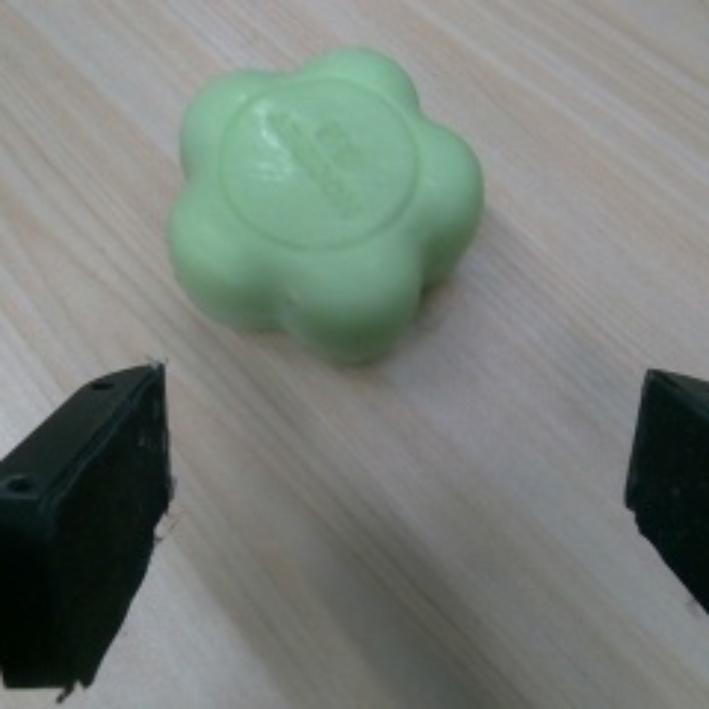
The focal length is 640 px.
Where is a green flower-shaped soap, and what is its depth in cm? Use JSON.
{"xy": [326, 214], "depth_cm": 12.1}
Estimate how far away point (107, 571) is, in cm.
7.4
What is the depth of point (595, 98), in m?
0.172
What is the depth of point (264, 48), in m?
0.175
